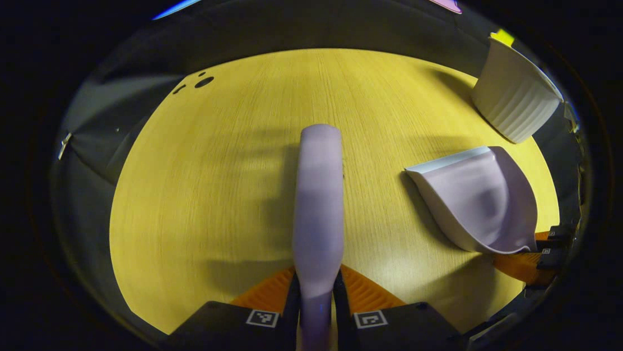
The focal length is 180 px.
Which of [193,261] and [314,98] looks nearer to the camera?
[193,261]

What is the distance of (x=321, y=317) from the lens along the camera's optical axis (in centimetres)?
8.6

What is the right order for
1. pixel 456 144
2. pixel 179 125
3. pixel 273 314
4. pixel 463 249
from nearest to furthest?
pixel 273 314 < pixel 463 249 < pixel 456 144 < pixel 179 125

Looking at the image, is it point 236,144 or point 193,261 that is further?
point 236,144

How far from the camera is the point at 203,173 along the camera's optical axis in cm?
19.4

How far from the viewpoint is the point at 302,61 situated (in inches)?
12.46

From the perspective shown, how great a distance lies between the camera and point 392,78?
0.902 ft

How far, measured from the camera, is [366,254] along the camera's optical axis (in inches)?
5.70

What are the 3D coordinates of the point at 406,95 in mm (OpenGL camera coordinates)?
(158, 158, -246)

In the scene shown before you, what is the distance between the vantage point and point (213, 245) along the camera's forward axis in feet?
0.503

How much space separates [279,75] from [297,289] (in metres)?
0.360

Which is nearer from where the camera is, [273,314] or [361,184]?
[273,314]

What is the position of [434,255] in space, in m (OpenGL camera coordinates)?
(0.126, -0.092, -0.135)

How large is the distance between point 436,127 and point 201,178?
1.082 feet

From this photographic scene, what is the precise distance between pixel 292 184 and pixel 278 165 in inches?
1.17

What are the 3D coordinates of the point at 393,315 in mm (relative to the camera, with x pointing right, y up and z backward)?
(39, -77, -54)

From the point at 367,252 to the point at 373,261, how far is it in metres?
0.012

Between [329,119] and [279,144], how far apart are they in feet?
0.248

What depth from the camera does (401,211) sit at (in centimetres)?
16.1

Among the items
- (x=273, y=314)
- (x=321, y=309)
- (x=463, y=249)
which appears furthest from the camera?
(x=463, y=249)

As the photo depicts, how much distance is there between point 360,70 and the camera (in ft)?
0.946

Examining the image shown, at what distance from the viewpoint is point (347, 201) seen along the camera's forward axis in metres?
0.170

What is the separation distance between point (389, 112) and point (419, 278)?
0.240 meters
